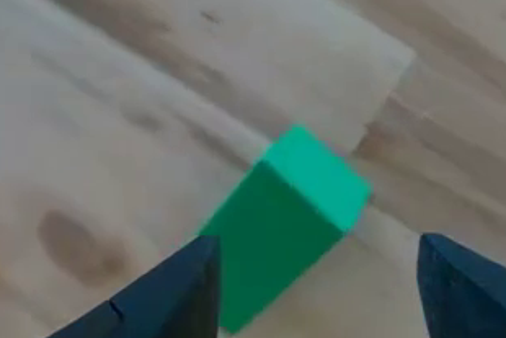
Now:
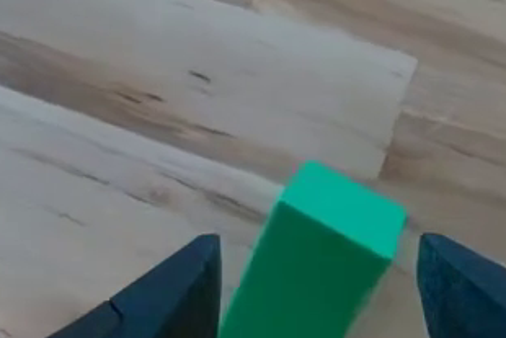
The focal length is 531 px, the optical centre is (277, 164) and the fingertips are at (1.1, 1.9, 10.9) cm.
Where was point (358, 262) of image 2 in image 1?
[319, 228]
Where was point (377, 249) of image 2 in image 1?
[340, 220]
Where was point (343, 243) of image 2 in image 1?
[310, 209]
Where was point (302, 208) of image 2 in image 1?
[281, 169]
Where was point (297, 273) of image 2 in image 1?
[264, 225]
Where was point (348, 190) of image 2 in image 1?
[325, 159]
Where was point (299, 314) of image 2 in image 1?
[257, 259]
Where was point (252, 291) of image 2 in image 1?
[219, 230]
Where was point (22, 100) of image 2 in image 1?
out of view
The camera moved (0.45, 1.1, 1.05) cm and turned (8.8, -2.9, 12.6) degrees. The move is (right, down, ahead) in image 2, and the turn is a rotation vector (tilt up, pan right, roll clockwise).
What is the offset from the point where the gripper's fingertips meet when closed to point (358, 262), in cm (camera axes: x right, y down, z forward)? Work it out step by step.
In image 1: (319, 228)
Lens distortion: small
With the camera's turn undone = (319, 228) rotated by (-8.8, 2.9, -12.6) degrees = (370, 299)
Disparity in y = 299 − 262 = 37 px
Pixels from centre = 299 − 164 = 135 px
Depth = (focal length × move down − pixels from centre × move ahead) ÷ disparity = (531 × 1.1 − 135 × 1.05) ÷ 37 = (584.1 − 141.75) ÷ 37 = 442.35 ÷ 37 = 12.0 cm
Right of the camera = (x − centre x) × depth ÷ focal length = (358 − 277) × 12.0 ÷ 531 = 1.8 cm
Down from the camera = (y − centre y) × depth ÷ focal length = (262 − 164) × 12.0 ÷ 531 = 2.2 cm
From the fingertips = (right, down, depth) − fingertips = (1.8, 2.2, 12.0) − (1.1, 1.9, 10.9) = (0.7, 0.3, 1.1) cm
Between the fingers? maybe
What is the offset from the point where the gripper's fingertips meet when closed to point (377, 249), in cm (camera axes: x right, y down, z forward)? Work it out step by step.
In image 1: (340, 220)
Lens distortion: small
With the camera's turn undone = (340, 220) rotated by (-8.8, 2.9, -12.6) degrees = (390, 286)
Disparity in y = 286 − 249 = 37 px
Pixels from centre = 286 − 164 = 122 px
Depth = (focal length × move down − pixels from centre × move ahead) ÷ disparity = (531 × 1.1 − 122 × 1.05) ÷ 37 = (584.1 − 128.1) ÷ 37 = 456 ÷ 37 = 12.3 cm
Right of the camera = (x − centre x) × depth ÷ focal length = (377 − 277) × 12.3 ÷ 531 = 2.3 cm
Down from the camera = (y − centre y) × depth ÷ focal length = (249 − 164) × 12.3 ÷ 531 = 2.0 cm
From the fingertips = (right, down, depth) − fingertips = (2.3, 2.0, 12.3) − (1.1, 1.9, 10.9) = (1.2, 0.1, 1.4) cm
Between the fingers? maybe
